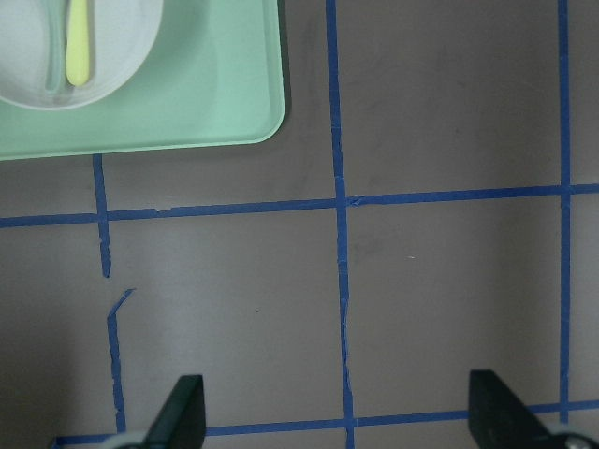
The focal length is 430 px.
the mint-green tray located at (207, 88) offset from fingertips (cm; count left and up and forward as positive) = 11, 17, 29
